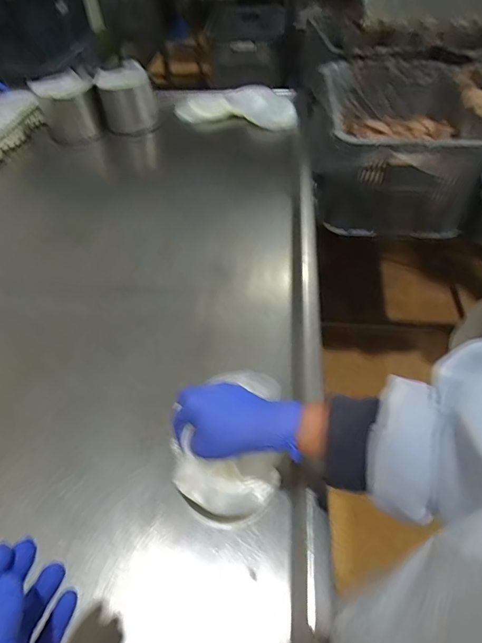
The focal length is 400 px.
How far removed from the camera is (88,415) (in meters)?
0.508

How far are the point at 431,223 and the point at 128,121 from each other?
2.656 feet

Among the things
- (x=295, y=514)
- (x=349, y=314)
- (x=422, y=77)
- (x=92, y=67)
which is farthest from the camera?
(x=92, y=67)

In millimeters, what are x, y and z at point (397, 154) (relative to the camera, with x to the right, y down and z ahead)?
(335, -357, 864)

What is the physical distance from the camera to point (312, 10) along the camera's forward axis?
5.627 feet

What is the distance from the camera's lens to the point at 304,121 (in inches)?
41.50

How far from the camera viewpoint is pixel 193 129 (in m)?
1.055

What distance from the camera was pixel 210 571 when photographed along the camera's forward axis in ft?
1.315

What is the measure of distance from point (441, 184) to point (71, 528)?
93.1 centimetres

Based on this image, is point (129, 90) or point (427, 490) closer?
point (427, 490)

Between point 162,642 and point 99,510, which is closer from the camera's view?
point 162,642

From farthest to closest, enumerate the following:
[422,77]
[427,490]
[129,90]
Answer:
[422,77] → [129,90] → [427,490]

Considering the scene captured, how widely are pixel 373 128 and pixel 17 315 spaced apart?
3.078 feet

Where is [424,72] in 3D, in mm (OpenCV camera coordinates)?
(520, -703, 1141)

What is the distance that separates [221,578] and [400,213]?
0.922 metres

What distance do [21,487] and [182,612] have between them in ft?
0.727

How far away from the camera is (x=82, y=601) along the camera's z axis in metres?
0.375

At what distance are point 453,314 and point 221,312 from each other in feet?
4.325

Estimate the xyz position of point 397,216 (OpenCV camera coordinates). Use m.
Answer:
(0.401, -0.270, 1.035)

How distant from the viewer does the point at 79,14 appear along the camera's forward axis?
1727 millimetres

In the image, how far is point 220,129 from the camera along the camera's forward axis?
41.25 inches

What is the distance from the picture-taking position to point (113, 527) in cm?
42.3

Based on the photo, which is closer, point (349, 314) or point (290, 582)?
point (290, 582)
